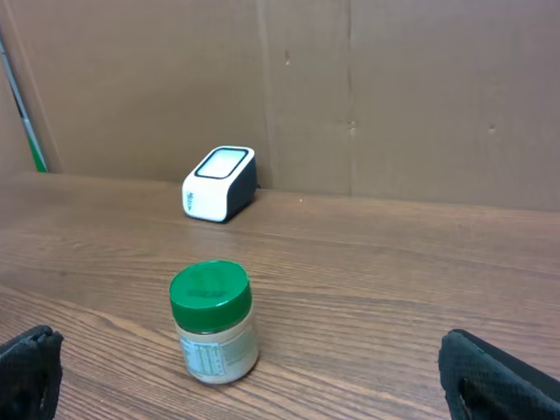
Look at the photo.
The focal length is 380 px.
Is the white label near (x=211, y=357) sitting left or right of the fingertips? left
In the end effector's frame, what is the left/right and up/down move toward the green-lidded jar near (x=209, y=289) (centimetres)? left by 4.1, down by 11.3
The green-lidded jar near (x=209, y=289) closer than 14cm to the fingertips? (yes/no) No.
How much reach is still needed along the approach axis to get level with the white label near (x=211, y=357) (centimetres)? 15.2
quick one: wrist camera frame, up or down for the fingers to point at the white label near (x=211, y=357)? down
